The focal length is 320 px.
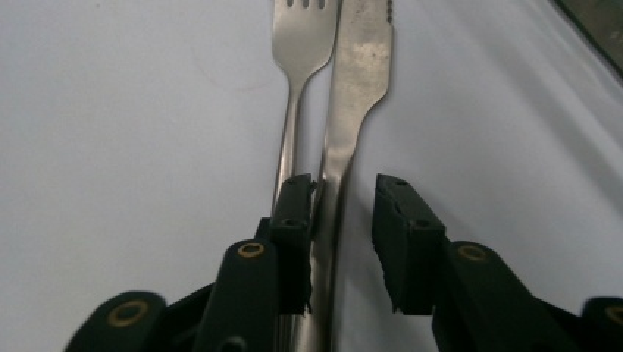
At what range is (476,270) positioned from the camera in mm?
61

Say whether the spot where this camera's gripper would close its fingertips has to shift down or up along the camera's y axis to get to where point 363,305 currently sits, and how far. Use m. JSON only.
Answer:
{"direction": "down", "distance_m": 0.040}

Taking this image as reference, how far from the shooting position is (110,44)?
125mm

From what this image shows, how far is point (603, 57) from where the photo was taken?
0.367ft

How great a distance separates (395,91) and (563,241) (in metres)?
0.078

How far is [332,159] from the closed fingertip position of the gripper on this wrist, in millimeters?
13

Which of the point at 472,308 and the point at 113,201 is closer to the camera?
the point at 472,308

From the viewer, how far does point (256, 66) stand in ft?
0.396

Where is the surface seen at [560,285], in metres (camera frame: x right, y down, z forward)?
(0.086, 0.038, 0.110)

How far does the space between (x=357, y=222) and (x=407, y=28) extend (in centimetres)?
7.4

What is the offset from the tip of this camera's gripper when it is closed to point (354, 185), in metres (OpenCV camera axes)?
(0.007, -0.003, 0.004)

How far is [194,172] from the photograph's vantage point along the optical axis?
0.120 m

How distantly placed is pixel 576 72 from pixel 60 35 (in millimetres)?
196

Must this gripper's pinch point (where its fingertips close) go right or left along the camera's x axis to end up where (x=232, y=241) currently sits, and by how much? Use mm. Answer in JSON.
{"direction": "left", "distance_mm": 38}

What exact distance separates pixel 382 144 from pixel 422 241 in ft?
0.177

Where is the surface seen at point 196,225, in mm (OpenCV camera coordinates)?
(-43, 18, 119)

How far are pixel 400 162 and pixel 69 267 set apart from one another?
0.429 ft

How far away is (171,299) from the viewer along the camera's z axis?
118 mm

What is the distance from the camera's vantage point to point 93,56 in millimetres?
125

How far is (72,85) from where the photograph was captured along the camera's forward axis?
0.411ft

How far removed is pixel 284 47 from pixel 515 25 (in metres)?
0.085

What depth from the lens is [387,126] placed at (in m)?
0.117

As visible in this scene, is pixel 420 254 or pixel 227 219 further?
pixel 227 219

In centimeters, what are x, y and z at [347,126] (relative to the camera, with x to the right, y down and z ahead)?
(1.3, -1.8, 11.7)
